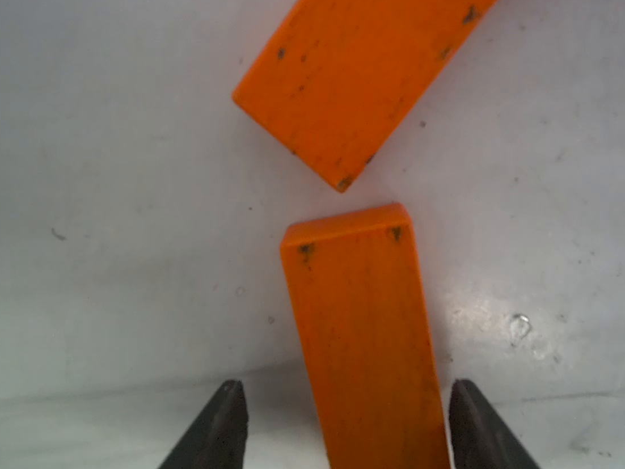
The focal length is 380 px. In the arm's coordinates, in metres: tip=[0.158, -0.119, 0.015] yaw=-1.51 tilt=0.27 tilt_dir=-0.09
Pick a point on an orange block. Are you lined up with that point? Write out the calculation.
Orange block: at (363, 356)
Going straight down, the gripper lands at: (338, 397)
Offset right in the image: about 0.005 m
Offset up in the image: about 0.017 m
Image right, in the arm's axes = (cos(yaw), sin(yaw)) = (cos(-1.51), sin(-1.51)) = (0.061, -0.998)
Image up, in the arm's axes = (-sin(yaw), cos(yaw)) = (0.998, 0.061)
Move = offset right * image right + offset up * image up = 0.005 * (0.061, -0.998) + 0.017 * (0.998, 0.061) = (0.017, -0.004) m
New position = tip + move = (0.158, -0.119) + (0.017, -0.004) = (0.175, -0.123) m
Distance to move = sqrt(0.017^2 + (-0.004)^2) = 0.017 m
Lined up (within 0.02 m)? 0.017 < 0.02, so yes
